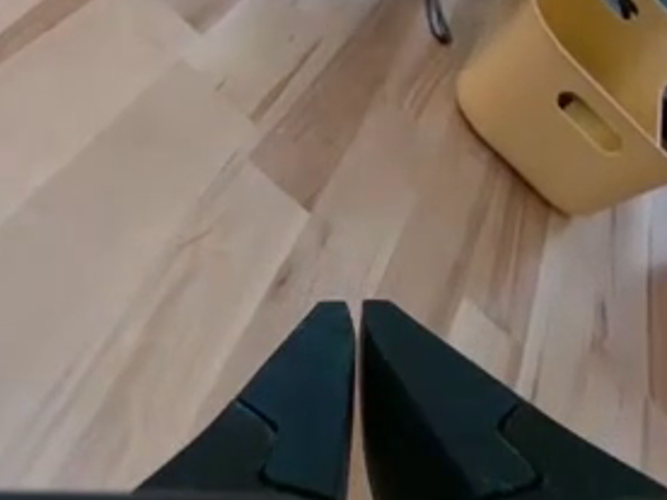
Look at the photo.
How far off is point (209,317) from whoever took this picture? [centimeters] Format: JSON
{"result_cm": 29.2}
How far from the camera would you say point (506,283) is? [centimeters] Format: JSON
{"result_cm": 42.3}
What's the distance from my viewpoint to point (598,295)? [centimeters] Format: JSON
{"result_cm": 47.6}
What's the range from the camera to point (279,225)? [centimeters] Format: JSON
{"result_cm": 33.8}
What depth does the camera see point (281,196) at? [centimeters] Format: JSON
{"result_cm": 34.8}
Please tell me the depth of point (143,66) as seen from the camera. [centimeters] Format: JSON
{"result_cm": 33.2}
